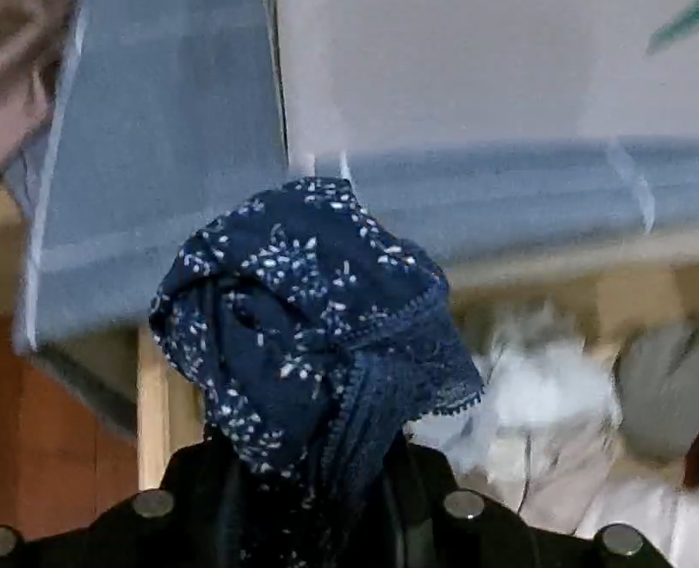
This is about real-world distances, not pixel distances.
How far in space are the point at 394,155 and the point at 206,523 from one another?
0.178 meters

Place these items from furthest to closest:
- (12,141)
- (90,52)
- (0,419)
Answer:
(0,419) > (12,141) > (90,52)

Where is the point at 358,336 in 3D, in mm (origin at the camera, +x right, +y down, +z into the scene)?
(2, 9, 91)

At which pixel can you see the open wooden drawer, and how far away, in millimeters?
[152, 425], 239 millimeters

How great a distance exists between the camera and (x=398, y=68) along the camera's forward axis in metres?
0.180

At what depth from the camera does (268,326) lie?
0.299 ft

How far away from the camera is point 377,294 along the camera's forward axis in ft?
0.310

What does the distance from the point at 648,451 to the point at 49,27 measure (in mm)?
666

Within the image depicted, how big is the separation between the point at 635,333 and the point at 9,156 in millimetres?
598

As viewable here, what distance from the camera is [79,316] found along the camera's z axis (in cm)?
18.4

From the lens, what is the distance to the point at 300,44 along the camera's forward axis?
0.161 meters

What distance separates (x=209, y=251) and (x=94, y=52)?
22.2 cm

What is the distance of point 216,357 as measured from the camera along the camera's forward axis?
9.1cm

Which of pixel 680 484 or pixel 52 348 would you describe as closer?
pixel 52 348

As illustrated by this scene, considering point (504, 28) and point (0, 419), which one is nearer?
point (504, 28)

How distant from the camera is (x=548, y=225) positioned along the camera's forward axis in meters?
0.210

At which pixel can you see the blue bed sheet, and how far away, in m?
(161, 115), 0.227 m

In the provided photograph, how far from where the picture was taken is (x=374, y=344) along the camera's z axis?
0.091 meters

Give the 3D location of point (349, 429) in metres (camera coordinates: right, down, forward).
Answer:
(0.000, 0.024, 0.087)
